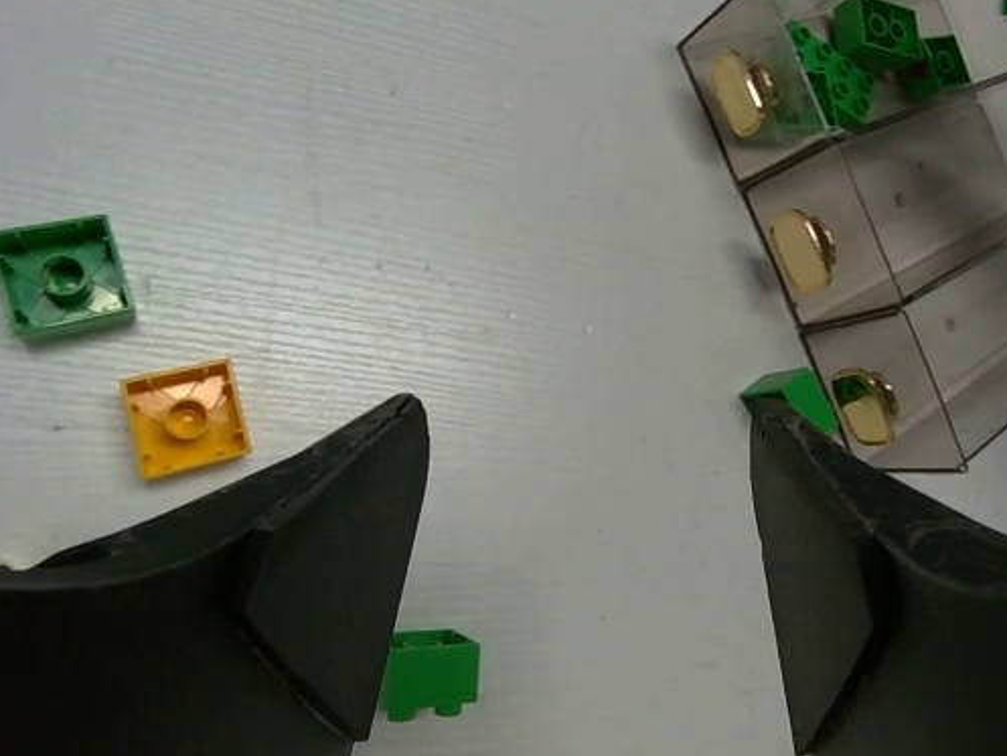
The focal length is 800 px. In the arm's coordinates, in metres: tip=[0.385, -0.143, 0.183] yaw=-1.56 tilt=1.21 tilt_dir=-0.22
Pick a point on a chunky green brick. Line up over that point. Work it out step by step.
Chunky green brick: at (59, 276)
Spot straight below the gripper: (368, 472)
Offset right in the picture ≈ -0.102 m
Offset up in the picture ≈ 0.054 m
Picture right, in the arm's axes = (cos(yaw), sin(yaw)) = (cos(-1.56), sin(-1.56)) = (0.011, -1.000)
Picture up, in the arm's axes = (-sin(yaw), cos(yaw)) = (1.000, 0.011)
Move = offset right × picture right + offset up × picture up = -0.102 × (0.011, -1.000) + 0.054 × (1.000, 0.011) = (0.053, 0.103) m
New position = tip + move = (0.385, -0.143) + (0.053, 0.103) = (0.438, -0.040) m
Distance to move = √(0.053² + 0.103²) = 0.116 m
Already lined up (within 0.02 m)? 0.116 ≥ 0.02, so no
